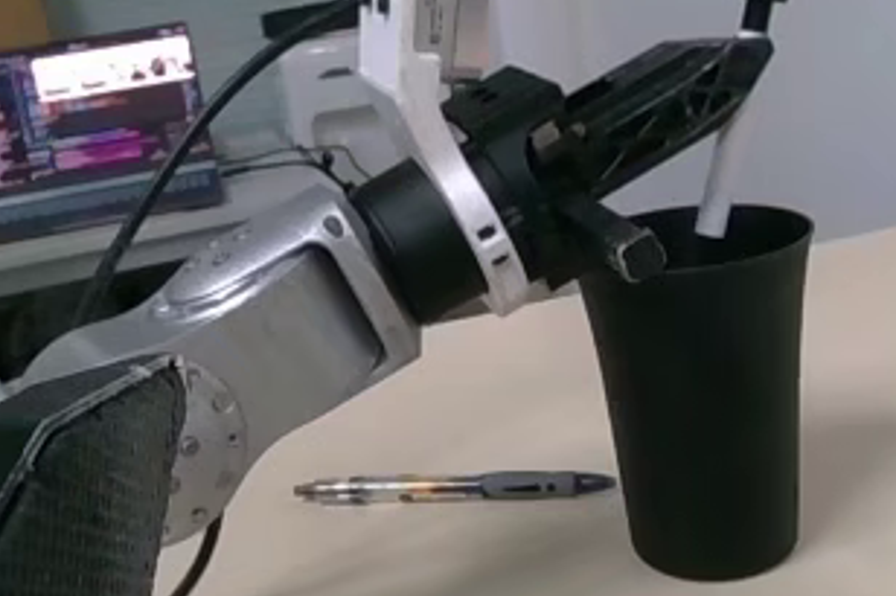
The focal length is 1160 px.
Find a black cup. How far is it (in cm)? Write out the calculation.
Position in the image: (699, 344)
Edge pixels: (607, 387), (798, 397)
Size in the image = sqrt((798 - 607)**2 + (397 - 387)**2) = 191 px
True size ~ 6.5 cm
Distance from the camera = focal length * true size / size in the image = 1160 * 6.5 / 191 = 39.5 cm
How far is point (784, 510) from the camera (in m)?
0.400
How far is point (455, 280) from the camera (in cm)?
35.0
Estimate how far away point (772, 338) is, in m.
0.373
